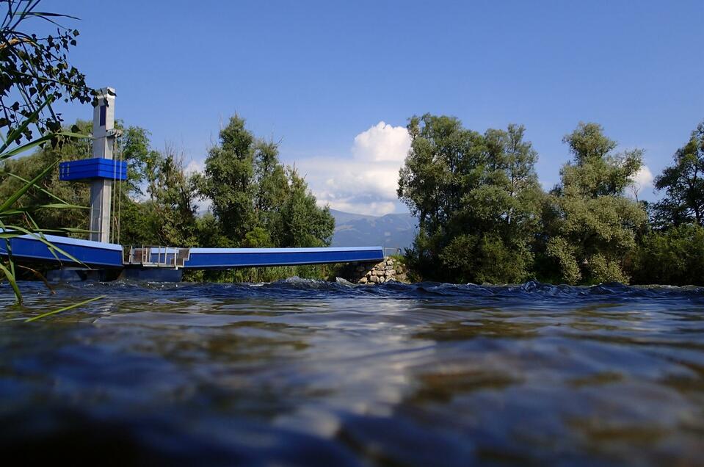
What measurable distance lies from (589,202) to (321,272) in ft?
54.1

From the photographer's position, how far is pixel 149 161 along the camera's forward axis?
3694 centimetres

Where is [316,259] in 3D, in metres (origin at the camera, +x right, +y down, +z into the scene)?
(-1.90, 1.41, 24.28)

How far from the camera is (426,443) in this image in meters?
1.10

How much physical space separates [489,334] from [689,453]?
175cm

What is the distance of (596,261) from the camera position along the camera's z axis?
2544 centimetres

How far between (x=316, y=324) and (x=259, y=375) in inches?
64.5

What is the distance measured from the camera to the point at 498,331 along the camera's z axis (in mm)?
2938

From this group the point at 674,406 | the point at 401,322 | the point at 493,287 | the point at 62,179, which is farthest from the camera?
the point at 62,179

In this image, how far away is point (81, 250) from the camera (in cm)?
1598

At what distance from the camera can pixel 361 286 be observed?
1103 cm

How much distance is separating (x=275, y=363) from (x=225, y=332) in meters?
1.10

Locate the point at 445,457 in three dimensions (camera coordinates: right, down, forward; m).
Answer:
(0.21, 0.52, 1.03)

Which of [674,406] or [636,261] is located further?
[636,261]

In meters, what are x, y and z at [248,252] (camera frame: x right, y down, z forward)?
(-4.89, 0.88, 21.20)

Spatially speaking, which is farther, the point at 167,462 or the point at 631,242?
the point at 631,242

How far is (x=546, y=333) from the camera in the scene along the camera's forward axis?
2.81 m

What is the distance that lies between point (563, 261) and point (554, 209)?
3.69m

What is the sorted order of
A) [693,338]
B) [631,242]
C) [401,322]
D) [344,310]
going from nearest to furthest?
[693,338]
[401,322]
[344,310]
[631,242]

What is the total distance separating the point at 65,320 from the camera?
11.8 ft

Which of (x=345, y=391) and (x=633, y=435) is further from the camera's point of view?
(x=345, y=391)

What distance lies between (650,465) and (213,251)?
2013 cm

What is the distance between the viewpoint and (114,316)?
3895mm
